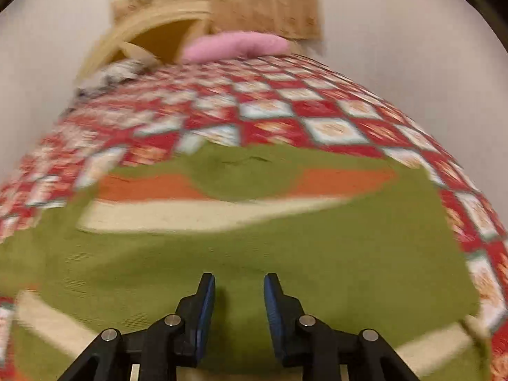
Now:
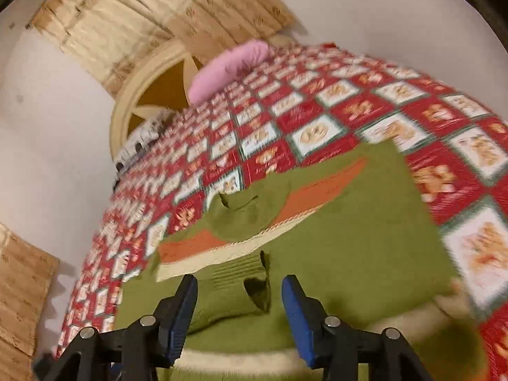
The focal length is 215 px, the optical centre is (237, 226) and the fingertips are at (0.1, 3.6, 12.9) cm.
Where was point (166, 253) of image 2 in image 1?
[108, 188]
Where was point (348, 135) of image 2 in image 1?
[371, 146]
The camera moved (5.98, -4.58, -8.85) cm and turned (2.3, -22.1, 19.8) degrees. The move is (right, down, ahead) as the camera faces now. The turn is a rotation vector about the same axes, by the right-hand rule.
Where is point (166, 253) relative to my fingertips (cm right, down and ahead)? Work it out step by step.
In image 1: (108, 188)
Lens distortion: too large to triangulate
Depth by eye: about 35.8 cm
Right of the camera: about -12.4 cm
Down from the camera: about 4.8 cm
Offset = (right, down, depth) - fingertips = (-12.4, 4.8, 35.8) - (0.1, 3.6, 12.9) = (-12.5, 1.2, 22.9) cm
Between the fingers? no
